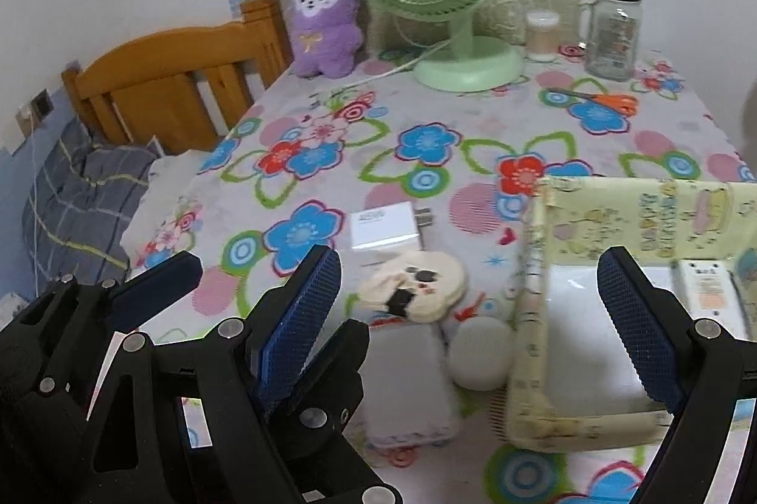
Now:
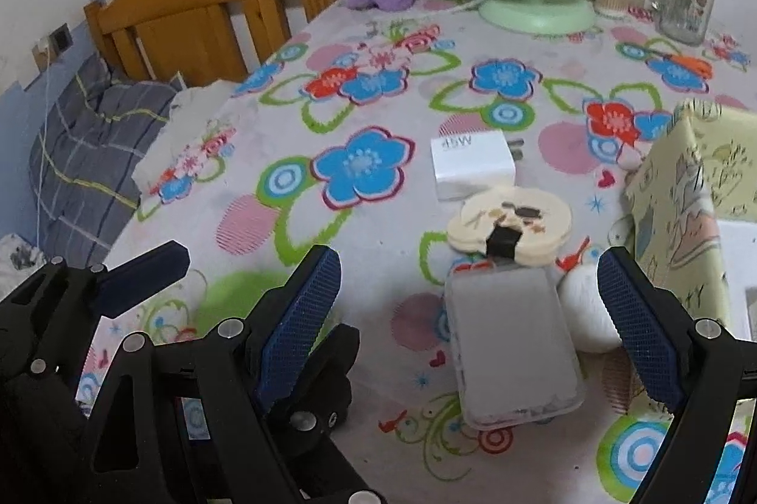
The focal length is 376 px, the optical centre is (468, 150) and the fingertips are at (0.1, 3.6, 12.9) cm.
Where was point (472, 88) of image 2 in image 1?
[397, 156]
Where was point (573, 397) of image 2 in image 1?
[447, 427]
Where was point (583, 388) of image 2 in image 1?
[458, 419]
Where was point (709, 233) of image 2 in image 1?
[541, 305]
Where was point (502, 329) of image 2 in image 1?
[396, 372]
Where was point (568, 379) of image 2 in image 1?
[444, 411]
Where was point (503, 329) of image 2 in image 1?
[397, 372]
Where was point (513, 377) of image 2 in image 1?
[403, 408]
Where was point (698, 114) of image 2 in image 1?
[558, 188]
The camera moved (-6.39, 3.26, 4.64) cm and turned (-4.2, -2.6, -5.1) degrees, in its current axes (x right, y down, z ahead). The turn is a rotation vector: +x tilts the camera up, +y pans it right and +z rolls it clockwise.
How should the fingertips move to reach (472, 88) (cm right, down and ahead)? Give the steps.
Match in image 1: (397, 156)
Lens distortion: small
Corrected for the turn = (397, 156) rotated by (4.2, 2.6, 5.1) degrees = (415, 123)
Shift in x = 415 - 472 = -57 px
Pixels from centre = 415 - 468 = -53 px
Depth = (focal length * move right - pixels from centre * move ahead) / shift = (376 * (-6.39) - (-53) * 4.64) / (-57) = (-2402.64 - (-245.92)) / (-57) = -2156.72 / (-57) = 37.8 cm
Right of the camera = (x - centre x) * depth / focal length = (472 - 468) * 37.8 / 376 = 0.4 cm
Down from the camera = (y - centre y) * depth / focal length = (88 - 150) * 37.8 / 376 = -6.2 cm
Offset = (right, down, depth) - fingertips = (0.4, -6.2, 37.8) - (0.1, 3.6, 12.9) = (0.3, -9.8, 24.9) cm
Is that point where the fingertips would close? no
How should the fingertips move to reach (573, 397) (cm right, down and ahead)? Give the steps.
Match in image 1: (447, 427)
Lens distortion: too large to triangulate
Depth by eye ~ 14.0 cm
Right of the camera ~ 4.8 cm
Down from the camera ~ 11.3 cm
Offset = (right, down, depth) - fingertips = (4.8, 11.3, 14.0) - (0.1, 3.6, 12.9) = (4.7, 7.7, 1.1) cm
Is that point where the fingertips would close? no
